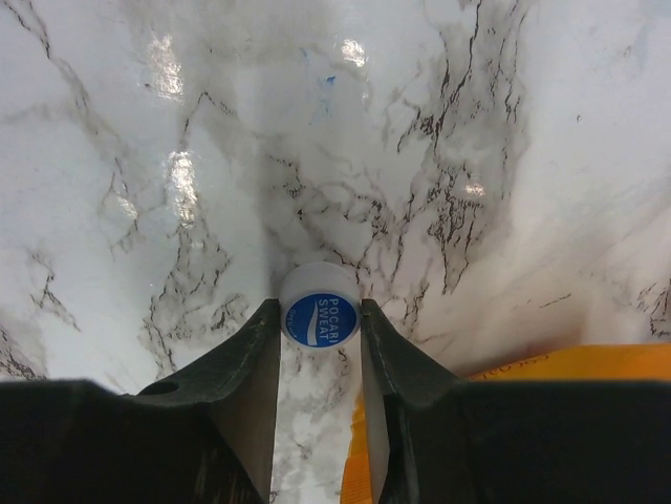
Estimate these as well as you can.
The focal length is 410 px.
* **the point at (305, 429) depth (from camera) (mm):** 199
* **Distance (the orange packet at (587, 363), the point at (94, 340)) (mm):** 185
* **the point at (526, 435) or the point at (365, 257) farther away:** point at (365, 257)
